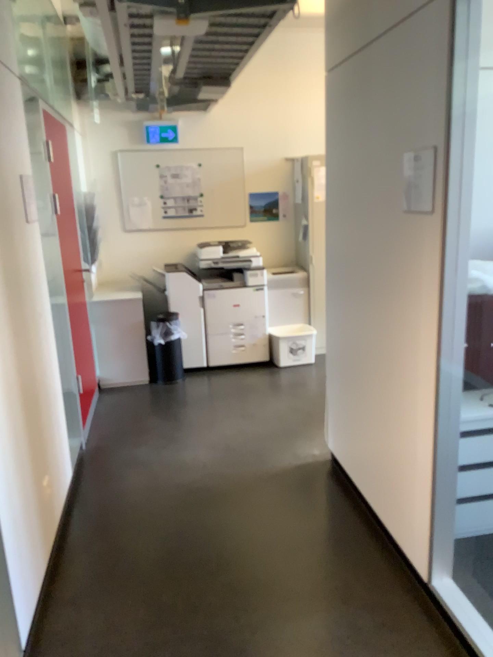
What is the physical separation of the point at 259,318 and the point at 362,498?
243 centimetres

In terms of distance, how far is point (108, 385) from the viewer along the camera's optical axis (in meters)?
4.66

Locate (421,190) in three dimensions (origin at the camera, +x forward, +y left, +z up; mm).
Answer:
(1891, -612, 458)

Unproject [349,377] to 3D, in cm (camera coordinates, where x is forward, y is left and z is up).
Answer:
(282, -54, -29)

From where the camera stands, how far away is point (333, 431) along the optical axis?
3.15 metres

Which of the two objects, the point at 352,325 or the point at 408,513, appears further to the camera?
the point at 352,325

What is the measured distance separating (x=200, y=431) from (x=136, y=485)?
741 mm

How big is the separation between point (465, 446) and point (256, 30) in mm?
2103

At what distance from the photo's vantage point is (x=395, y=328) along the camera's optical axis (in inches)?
86.6

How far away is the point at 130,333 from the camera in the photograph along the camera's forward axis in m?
4.61

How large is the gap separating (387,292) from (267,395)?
2.19m

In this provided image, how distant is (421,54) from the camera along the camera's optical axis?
71.2 inches

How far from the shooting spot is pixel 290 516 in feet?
8.83

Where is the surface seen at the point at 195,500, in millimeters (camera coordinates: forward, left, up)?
(2873, 266, -950)

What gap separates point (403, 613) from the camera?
6.76 ft

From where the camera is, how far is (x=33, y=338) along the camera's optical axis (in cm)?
231

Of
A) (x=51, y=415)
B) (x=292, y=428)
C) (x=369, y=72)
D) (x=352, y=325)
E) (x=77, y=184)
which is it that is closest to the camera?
(x=369, y=72)

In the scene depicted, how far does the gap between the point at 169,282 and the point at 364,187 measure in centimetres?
277

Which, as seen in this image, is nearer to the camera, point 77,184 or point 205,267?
point 77,184

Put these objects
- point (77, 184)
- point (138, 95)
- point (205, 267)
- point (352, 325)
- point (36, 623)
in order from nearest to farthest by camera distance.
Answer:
point (36, 623) → point (352, 325) → point (138, 95) → point (77, 184) → point (205, 267)

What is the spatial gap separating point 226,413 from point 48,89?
2402 millimetres

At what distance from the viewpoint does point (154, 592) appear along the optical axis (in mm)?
2217
